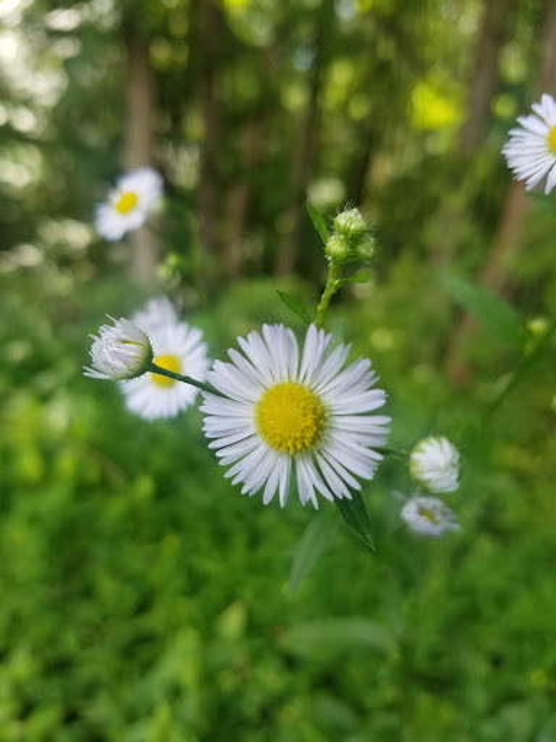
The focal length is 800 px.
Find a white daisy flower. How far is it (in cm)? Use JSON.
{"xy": [294, 416], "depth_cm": 8.9}
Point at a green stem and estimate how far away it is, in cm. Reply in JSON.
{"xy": [184, 378], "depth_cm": 8.2}
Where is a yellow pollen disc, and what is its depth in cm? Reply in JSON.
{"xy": [290, 418], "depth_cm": 8.9}
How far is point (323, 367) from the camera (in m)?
0.087
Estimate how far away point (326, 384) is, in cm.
8.8
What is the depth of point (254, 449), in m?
0.090
